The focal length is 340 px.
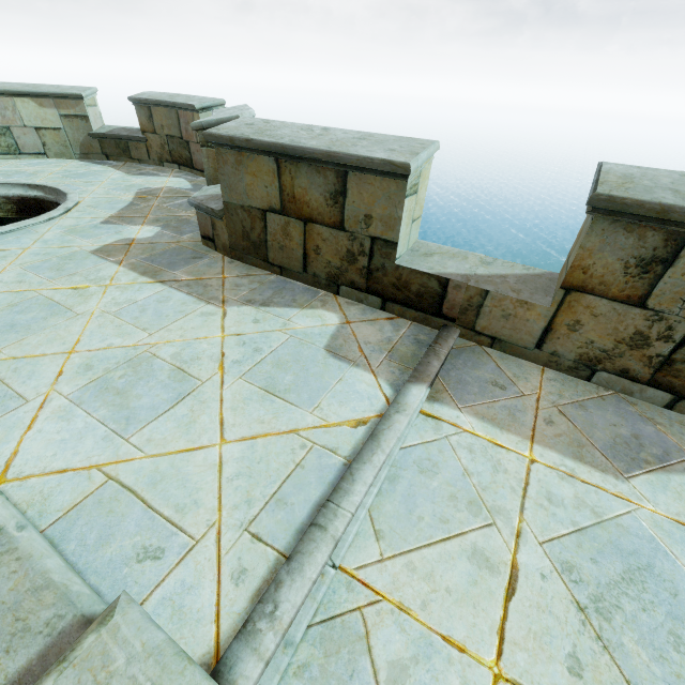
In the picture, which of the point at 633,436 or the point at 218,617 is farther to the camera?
the point at 633,436

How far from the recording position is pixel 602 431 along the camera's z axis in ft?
8.32

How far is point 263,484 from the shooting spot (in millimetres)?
2070

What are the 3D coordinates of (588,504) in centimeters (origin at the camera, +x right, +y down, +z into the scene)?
(149, 98, 208)

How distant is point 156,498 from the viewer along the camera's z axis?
1.97 m

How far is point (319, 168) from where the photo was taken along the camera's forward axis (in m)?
3.27

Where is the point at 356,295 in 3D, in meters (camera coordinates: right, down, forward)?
(0.16, -0.52, 3.81)

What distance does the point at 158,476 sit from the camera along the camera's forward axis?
6.80ft

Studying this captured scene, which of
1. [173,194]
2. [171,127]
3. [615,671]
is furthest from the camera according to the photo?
[171,127]

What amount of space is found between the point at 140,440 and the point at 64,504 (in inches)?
19.2

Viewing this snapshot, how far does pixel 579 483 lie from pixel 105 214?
7167 mm

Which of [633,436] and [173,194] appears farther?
[173,194]

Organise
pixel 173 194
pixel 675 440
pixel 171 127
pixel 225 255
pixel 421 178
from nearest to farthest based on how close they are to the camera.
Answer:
1. pixel 675 440
2. pixel 421 178
3. pixel 225 255
4. pixel 173 194
5. pixel 171 127

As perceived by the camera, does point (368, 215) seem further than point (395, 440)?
Yes

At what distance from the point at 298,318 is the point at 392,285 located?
3.36 ft

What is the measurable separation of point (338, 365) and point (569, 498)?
6.03 ft

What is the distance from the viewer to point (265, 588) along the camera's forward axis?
1650 mm

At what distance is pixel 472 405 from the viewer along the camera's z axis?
268 cm

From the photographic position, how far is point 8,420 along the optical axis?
92.2 inches

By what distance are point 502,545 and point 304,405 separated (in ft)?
4.94

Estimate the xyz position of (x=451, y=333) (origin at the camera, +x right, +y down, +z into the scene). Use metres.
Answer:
(1.04, -0.09, 3.29)

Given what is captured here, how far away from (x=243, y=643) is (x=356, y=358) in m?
2.06

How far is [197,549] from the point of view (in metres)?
1.77
